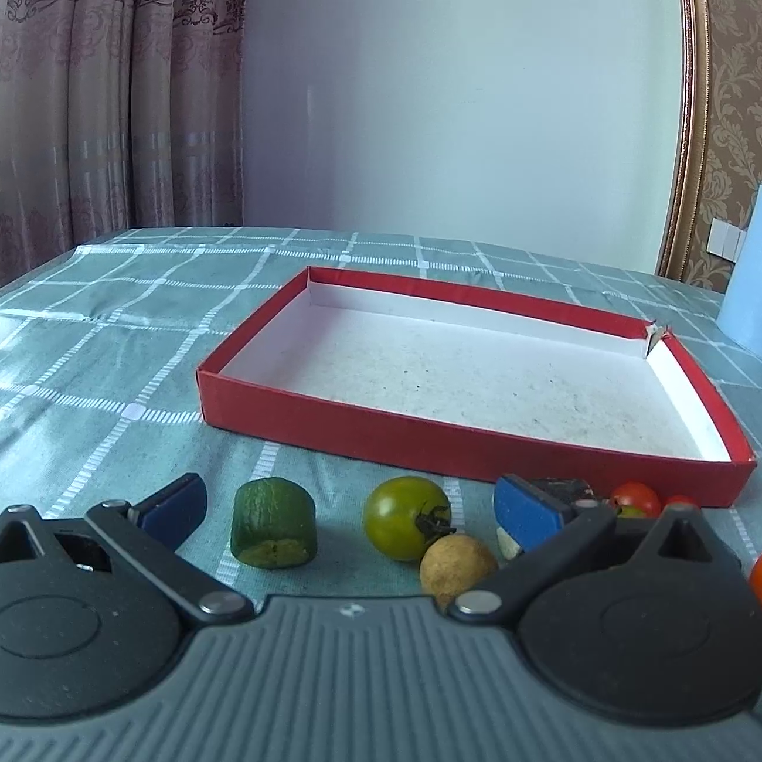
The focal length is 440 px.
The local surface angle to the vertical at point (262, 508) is 80 deg.
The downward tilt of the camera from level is 32 deg.
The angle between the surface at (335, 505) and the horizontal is 0 deg.
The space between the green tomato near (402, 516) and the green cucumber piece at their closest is 0.7 inches.
